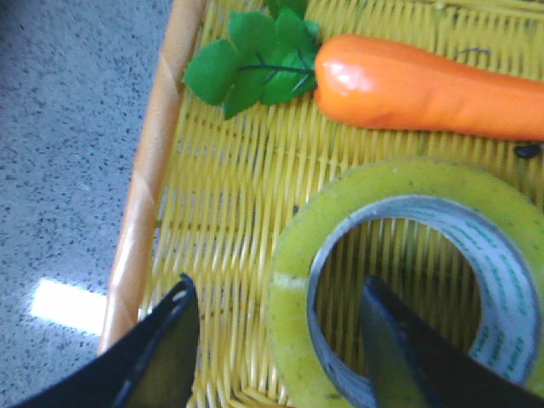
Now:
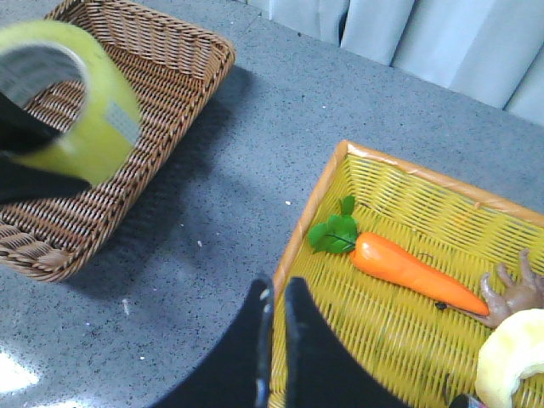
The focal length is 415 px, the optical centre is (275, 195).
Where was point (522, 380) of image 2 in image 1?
out of view
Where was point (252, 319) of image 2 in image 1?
on the gripper
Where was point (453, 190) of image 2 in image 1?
out of view
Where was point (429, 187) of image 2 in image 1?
out of view
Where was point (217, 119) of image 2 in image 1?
out of view
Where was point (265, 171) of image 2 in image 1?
out of view
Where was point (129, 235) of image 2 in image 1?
out of view
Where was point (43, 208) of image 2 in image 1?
out of view
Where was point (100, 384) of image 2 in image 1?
out of view
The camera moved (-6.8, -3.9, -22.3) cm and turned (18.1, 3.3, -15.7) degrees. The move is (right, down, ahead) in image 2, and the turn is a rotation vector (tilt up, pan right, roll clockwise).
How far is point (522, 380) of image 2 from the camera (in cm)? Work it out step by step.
In image 1: out of view, so can't triangulate
Depth ≈ 38.7 cm
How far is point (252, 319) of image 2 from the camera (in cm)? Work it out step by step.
In image 1: it moves with the camera, so can't triangulate
Depth ≈ 8.9 cm
